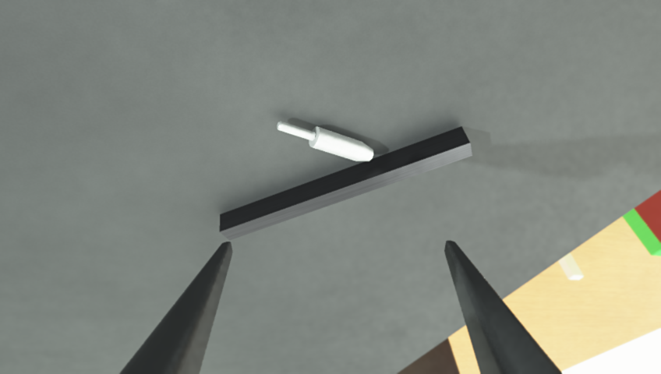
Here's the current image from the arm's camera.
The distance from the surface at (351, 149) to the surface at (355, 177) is 22 mm.
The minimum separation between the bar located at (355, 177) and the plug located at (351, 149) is 7 mm.
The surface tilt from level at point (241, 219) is 89 degrees.
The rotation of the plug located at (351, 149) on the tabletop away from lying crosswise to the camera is 31 degrees.
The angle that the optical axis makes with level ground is 39 degrees.
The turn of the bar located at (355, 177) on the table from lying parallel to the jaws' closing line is 20 degrees.
